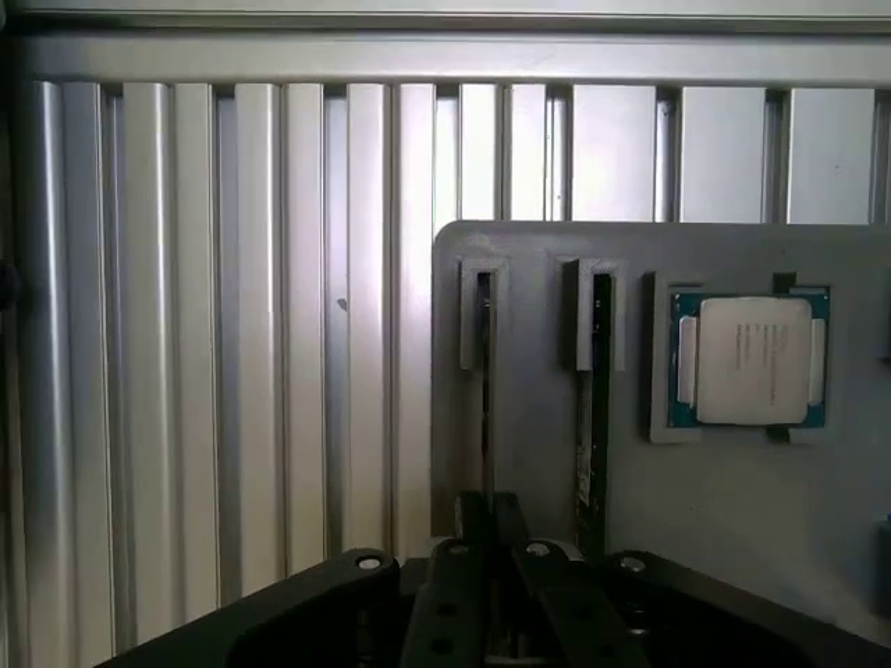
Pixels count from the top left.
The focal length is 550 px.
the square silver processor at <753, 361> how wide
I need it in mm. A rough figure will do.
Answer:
approx. 38 mm
